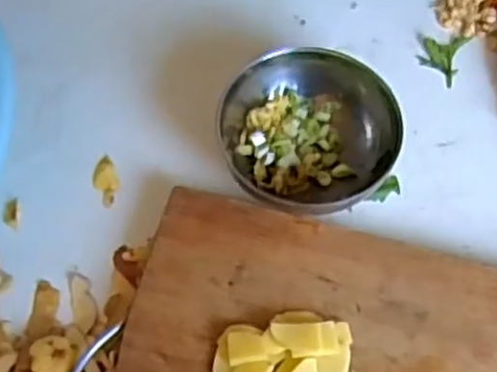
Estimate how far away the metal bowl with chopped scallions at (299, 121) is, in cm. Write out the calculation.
Opposite edges: (218, 131), (403, 131)
Real size ≈ 15.0 cm
Apparent size = 403 - 218 = 185 px
Focal length ≈ 730 px
Depth = focal length · real size / apparent size = 730 · 15.0 / 185 = 59.2 cm
